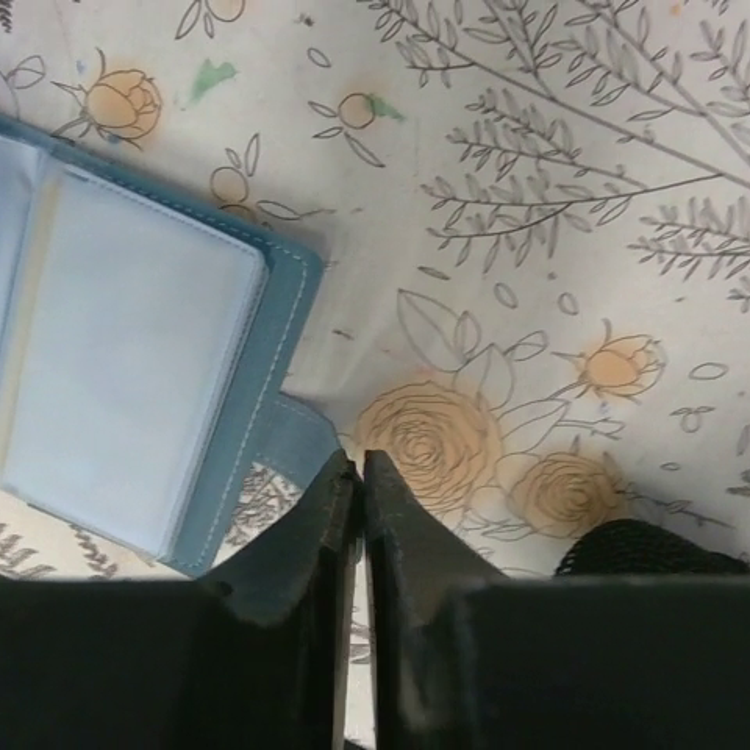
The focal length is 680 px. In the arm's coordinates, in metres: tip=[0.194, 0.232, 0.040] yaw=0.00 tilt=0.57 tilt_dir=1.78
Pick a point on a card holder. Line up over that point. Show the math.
Card holder: at (36, 319)
Going straight down, the gripper lands at: (378, 408)
Offset right in the picture ≈ -0.095 m
Offset up in the picture ≈ 0.023 m
Picture right, in the arm's axes = (cos(yaw), sin(yaw)) = (cos(0.00), sin(0.00)) = (1.000, 0.000)
Picture up, in the arm's axes = (-sin(yaw), cos(yaw)) = (0.000, 1.000)
Move = offset right × picture right + offset up × picture up = -0.095 × (1.000, 0.000) + 0.023 × (0.000, 1.000) = (-0.095, 0.023) m
Target = tip + move = (0.194, 0.232) + (-0.095, 0.023) = (0.099, 0.255) m
Distance to move = √((-0.095)² + 0.023²) = 0.098 m
Lined up already (within 0.02 m)? 0.098 ≥ 0.02, so no
